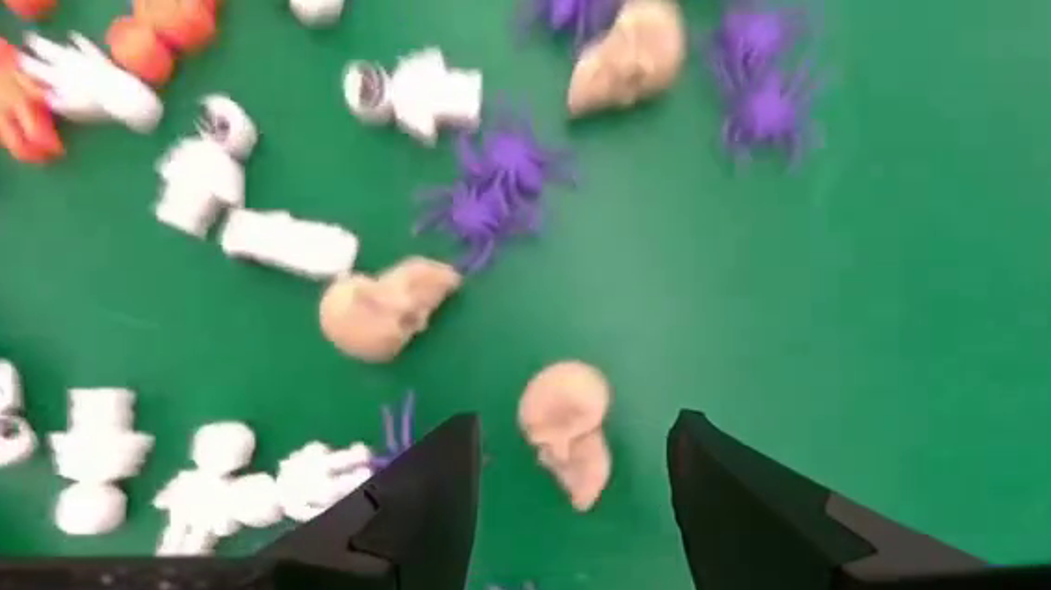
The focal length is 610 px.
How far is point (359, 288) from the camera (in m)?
0.156
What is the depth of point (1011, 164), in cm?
17.3
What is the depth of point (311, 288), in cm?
16.9
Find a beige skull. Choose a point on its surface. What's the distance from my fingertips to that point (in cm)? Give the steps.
Where the fingertips would meet: pixel (577, 439), depth ≈ 10.9 cm
Beige skull: pixel (567, 425), depth ≈ 15.0 cm
Forward = object depth - fingertip depth = 15.0 - 10.9 = 4.1 cm
Right of the fingertips ≈ 0.1 cm
Down from the fingertips ≈ 0.4 cm
Total distance = √(forward² + right² + down²) = √(4.1² + 0.1² + 0.4²) = 4.1 cm
